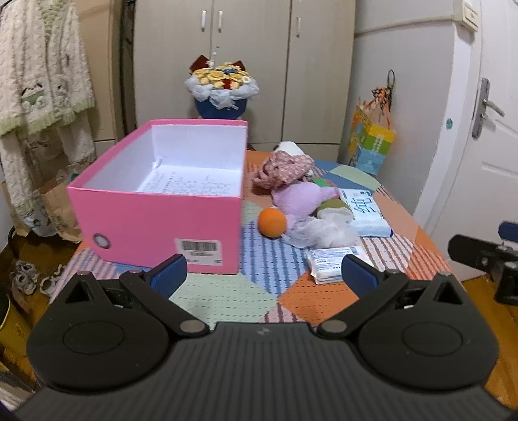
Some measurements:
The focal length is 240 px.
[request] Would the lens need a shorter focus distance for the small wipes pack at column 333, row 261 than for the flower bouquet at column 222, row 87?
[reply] yes
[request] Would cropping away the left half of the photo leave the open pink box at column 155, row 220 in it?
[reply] no
